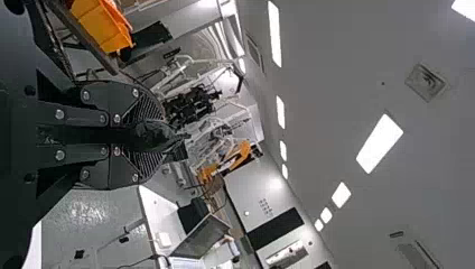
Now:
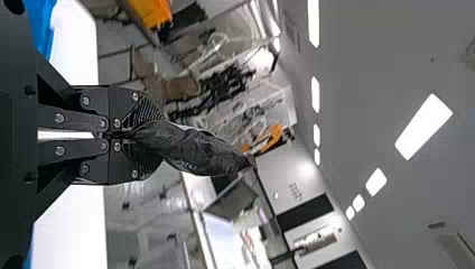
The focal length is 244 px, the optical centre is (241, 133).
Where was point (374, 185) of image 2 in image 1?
[340, 198]
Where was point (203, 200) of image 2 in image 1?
[169, 242]
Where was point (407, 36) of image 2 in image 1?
[360, 61]
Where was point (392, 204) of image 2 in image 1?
[357, 216]
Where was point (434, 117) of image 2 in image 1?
[387, 135]
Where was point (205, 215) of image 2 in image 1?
[172, 260]
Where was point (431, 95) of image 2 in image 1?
[384, 115]
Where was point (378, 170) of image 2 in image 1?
[342, 184]
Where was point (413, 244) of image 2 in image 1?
[378, 253]
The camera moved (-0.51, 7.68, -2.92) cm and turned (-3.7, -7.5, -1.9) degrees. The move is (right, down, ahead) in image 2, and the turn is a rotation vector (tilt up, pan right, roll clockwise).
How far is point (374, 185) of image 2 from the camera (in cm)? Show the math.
Same point in image 1: (340, 198)
Lens distortion: small
With the camera's turn undone = (340, 198) rotated by (3.7, 7.5, 1.9) degrees = (375, 189)
Disparity in y = 189 − 185 = 4 px, too small to triangulate
Depth ≈ 475.6 cm
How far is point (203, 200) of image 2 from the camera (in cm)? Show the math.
Same point in image 1: (169, 242)
Lens distortion: small
With the camera's turn undone = (169, 242) rotated by (3.7, 7.5, 1.9) degrees = (201, 219)
Disparity in y = 219 − 200 = 19 px
Pixels from centre = 219 − 133 = 86 px
Depth = (focal length × move down − pixels from centre × move ahead) ÷ disparity = (244 × 7.68 − 86 × (-2.92)) ÷ 19 = (1873.92 − (-251.12)) ÷ 19 = 2125.04 ÷ 19 = 111.8 cm
